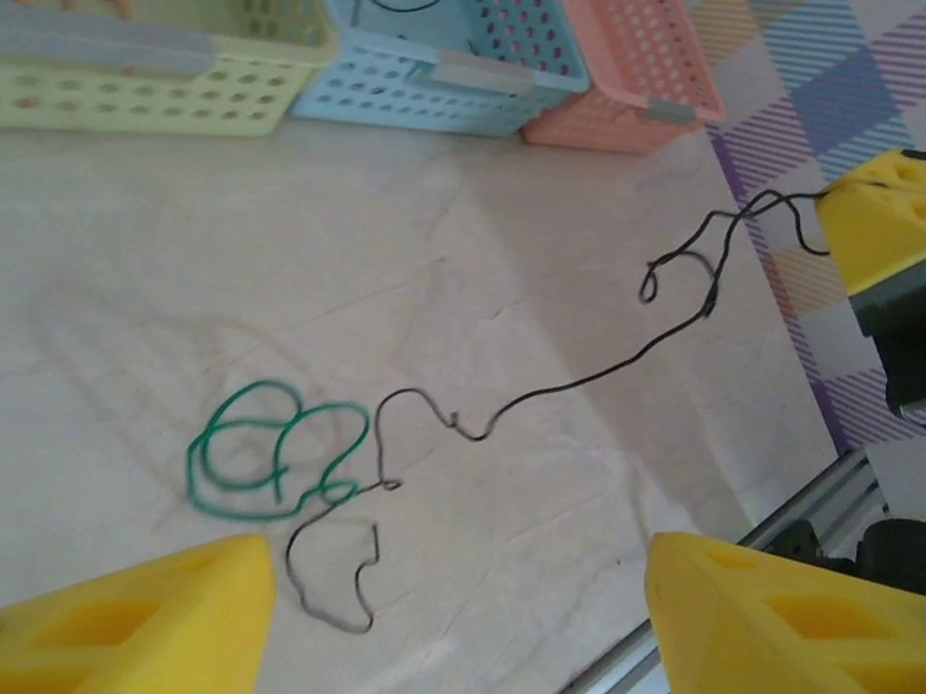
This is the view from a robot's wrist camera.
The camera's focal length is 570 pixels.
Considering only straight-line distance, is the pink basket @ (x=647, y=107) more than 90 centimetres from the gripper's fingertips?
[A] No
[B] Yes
[A]
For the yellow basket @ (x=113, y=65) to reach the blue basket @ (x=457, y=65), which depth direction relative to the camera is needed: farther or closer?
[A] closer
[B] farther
[B]
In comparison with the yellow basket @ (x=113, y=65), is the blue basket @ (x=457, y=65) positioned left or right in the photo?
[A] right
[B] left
[A]
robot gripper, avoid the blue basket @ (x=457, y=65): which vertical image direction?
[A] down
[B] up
[A]
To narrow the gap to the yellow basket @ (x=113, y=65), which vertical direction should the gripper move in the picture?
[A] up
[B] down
[A]
